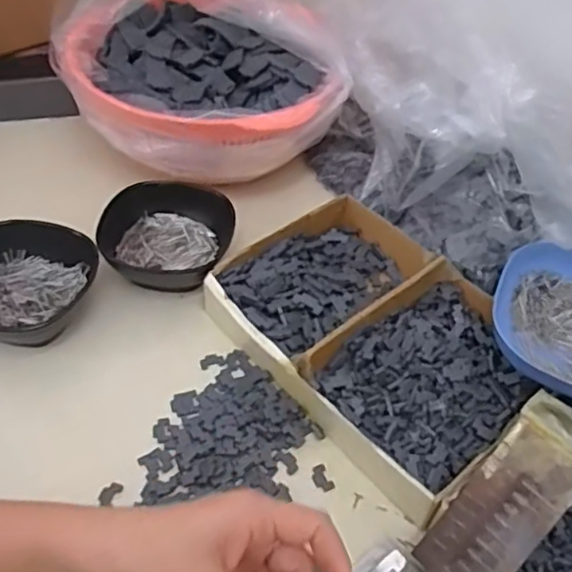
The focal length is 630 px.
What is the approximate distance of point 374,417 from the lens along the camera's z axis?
439 millimetres

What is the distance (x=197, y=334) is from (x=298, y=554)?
21.7 cm

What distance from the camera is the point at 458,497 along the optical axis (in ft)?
1.25

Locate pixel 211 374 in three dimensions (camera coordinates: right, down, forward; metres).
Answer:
(-0.056, 0.066, 0.486)

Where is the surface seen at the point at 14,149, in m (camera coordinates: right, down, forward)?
(-0.290, -0.147, 0.685)

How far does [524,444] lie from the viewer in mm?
374

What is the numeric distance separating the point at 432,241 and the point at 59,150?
1.364 feet

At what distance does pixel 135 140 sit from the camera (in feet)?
1.85

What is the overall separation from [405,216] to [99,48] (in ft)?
1.09

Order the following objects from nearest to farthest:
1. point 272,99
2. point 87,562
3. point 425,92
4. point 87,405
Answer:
point 87,562
point 87,405
point 425,92
point 272,99

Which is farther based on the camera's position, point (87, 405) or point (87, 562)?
point (87, 405)

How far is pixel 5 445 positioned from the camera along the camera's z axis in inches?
17.63

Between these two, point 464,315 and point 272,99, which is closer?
point 464,315

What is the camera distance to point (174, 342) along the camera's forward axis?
0.50m

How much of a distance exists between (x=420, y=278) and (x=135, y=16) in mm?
383

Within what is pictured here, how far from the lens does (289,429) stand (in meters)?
0.45

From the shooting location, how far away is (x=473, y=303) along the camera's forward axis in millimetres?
507

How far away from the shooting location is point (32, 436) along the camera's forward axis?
0.45m

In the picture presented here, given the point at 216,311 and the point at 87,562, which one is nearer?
the point at 87,562

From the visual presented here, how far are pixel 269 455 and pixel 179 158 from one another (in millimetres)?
270

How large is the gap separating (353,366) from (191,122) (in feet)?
0.79

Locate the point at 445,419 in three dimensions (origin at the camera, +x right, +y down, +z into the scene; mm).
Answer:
(107, 89, 425)

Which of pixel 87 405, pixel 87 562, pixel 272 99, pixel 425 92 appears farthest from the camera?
pixel 272 99
